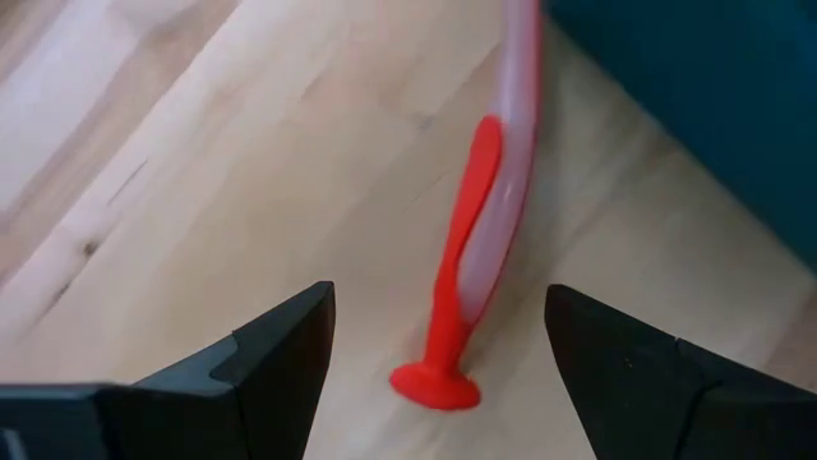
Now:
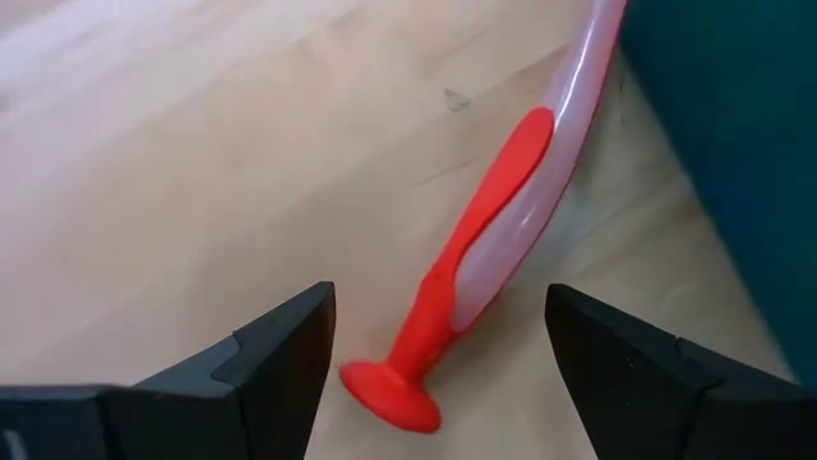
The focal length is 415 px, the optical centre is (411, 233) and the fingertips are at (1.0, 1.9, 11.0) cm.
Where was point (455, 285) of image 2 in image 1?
[458, 286]
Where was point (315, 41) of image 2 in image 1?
[295, 114]
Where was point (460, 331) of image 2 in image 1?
[473, 322]
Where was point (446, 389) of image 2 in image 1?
[480, 367]
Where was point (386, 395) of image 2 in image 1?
[428, 388]
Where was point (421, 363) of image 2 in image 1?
[450, 356]
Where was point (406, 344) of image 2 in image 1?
[434, 343]
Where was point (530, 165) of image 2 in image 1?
[492, 168]
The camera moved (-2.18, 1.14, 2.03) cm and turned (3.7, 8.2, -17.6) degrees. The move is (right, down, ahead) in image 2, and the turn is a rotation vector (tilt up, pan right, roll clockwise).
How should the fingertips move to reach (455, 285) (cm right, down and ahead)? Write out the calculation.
In image 1: (458, 286)
Lens distortion: small
With the camera's turn undone = (458, 286) rotated by (-3.7, -8.2, 17.6) degrees = (377, 316)
Disparity in x = 377 - 455 = -78 px
Pixels from centre = 377 - 411 = -34 px
Depth = (focal length * move right - pixels from centre * move ahead) / disparity = (415 * (-2.18) - (-34) * 2.03) / (-78) = (-904.7 - (-69.02)) / (-78) = -835.68 / (-78) = 10.7 cm
Right of the camera = (x - centre x) * depth / focal length = (455 - 411) * 10.7 / 415 = 1.1 cm
Down from the camera = (y - centre y) * depth / focal length = (285 - 233) * 10.7 / 415 = 1.3 cm
From the fingertips = (right, down, depth) - fingertips = (1.1, 1.3, 10.7) - (1.0, 1.9, 11.0) = (0.1, -0.6, -0.3) cm
If I closed now, would that point be between the fingertips? yes
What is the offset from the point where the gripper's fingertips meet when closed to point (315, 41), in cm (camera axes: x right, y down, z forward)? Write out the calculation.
In image 1: (295, 114)
Lens distortion: small
With the camera's turn undone = (295, 114) rotated by (-3.7, -8.2, 17.6) degrees = (271, 98)
Disparity in y = 98 - 41 = 57 px
Pixels from centre = 98 - 233 = -135 px
Depth = (focal length * move down - pixels from centre * move ahead) / disparity = (415 * 1.14 - (-135) * 2.03) / 57 = (473.1 - (-274.05)) / 57 = 747.15 / 57 = 13.1 cm
Right of the camera = (x - centre x) * depth / focal length = (315 - 411) * 13.1 / 415 = -3.0 cm
Down from the camera = (y - centre y) * depth / focal length = (41 - 233) * 13.1 / 415 = -6.1 cm
From the fingertips = (right, down, depth) - fingertips = (-3.0, -6.1, 13.1) - (1.0, 1.9, 11.0) = (-4.0, -8.0, 2.1) cm
If I closed now, would that point be between the fingertips? no
